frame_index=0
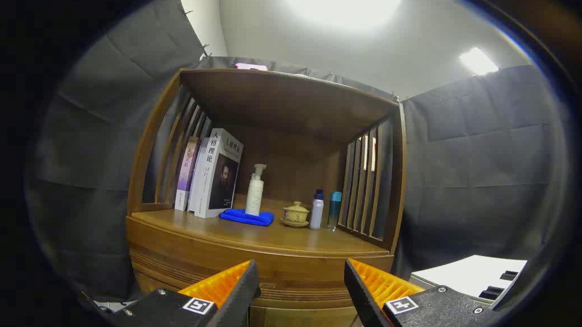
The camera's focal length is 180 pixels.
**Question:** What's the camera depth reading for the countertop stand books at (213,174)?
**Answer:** ~0.45 m.

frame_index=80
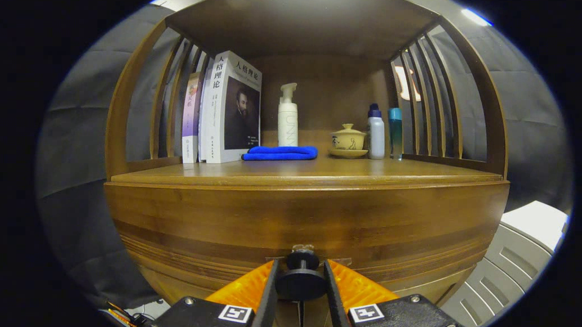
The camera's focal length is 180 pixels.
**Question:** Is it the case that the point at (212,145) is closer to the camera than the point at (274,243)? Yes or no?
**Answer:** No.

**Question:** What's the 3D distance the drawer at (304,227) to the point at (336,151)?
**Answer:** ~0.27 m.

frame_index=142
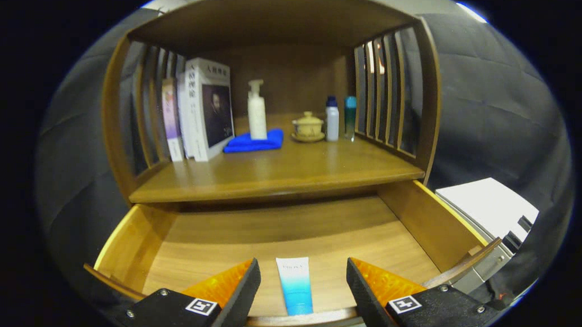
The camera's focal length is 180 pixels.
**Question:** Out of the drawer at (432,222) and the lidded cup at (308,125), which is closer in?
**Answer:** The drawer.

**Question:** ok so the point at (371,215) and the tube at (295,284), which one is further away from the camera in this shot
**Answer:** The point at (371,215).

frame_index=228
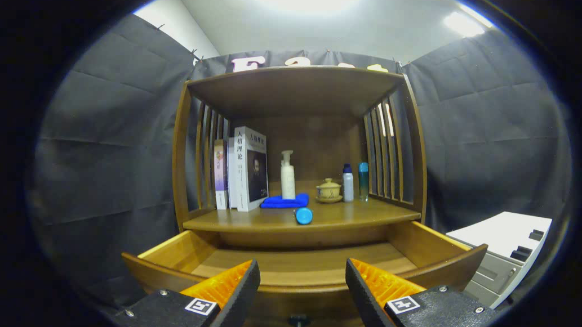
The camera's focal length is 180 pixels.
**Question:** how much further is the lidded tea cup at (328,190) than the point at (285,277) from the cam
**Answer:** ~0.26 m.

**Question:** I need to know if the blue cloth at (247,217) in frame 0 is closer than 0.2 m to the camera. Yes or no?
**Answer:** No.

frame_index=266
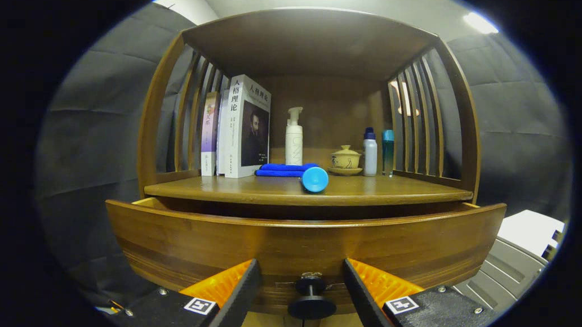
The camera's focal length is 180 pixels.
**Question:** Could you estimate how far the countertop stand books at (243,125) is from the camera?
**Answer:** ~0.38 m.

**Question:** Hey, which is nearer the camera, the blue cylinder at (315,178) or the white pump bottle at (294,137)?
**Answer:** The blue cylinder.

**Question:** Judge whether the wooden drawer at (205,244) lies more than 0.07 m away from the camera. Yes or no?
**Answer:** Yes.

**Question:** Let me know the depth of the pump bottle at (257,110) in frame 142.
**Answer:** ~0.44 m.

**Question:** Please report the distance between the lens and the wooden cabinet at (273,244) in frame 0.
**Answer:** ~0.30 m.

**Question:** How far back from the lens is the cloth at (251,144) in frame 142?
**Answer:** ~0.43 m.

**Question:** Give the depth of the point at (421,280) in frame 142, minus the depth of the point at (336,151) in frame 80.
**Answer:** -0.21 m.

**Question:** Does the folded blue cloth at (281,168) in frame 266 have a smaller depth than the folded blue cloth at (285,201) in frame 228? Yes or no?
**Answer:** Yes.

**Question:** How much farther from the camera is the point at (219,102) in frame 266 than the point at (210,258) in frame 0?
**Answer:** 0.17 m.

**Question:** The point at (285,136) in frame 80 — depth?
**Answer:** ~0.38 m.

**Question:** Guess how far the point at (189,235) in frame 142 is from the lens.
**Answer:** ~0.30 m.

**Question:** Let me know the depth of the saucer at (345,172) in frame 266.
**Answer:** ~0.42 m.

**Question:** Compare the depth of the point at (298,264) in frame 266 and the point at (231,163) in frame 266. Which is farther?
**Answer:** The point at (231,163) in frame 266.

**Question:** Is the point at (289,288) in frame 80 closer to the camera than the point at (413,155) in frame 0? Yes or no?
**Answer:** Yes.

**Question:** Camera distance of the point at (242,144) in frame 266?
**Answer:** ~0.38 m.

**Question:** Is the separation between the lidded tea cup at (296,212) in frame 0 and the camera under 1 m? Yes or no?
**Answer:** Yes.

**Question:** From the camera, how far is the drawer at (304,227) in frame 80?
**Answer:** ~0.14 m.

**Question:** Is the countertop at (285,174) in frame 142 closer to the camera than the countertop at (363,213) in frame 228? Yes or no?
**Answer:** Yes.

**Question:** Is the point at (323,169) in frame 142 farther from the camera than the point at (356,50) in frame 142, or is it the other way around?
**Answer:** The point at (356,50) in frame 142.

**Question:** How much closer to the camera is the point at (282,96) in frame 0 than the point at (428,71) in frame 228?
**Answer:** 0.50 m.

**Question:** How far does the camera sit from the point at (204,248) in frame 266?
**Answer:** ~0.14 m.

